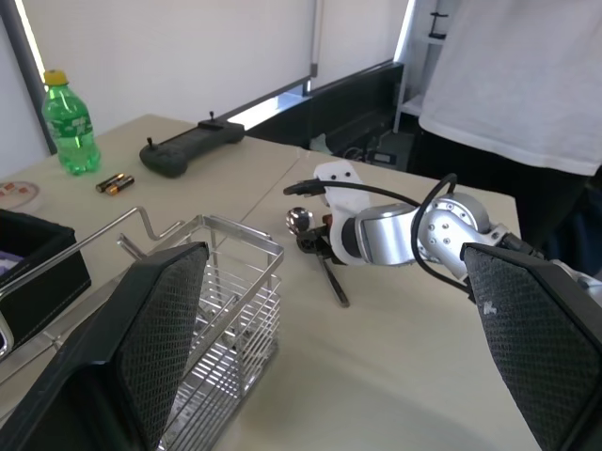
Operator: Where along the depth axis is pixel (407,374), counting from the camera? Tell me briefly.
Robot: Approximately 35.0 cm.
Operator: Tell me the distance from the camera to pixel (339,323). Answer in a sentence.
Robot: Pixel (339,323) sits about 39.2 cm away.
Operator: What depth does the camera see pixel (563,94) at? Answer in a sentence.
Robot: Pixel (563,94) sits about 68.1 cm away.
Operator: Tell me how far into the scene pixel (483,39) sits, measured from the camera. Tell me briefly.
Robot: Roughly 72.2 cm from the viewpoint.
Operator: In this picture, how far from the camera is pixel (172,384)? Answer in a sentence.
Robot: I'd estimate 7.4 cm.
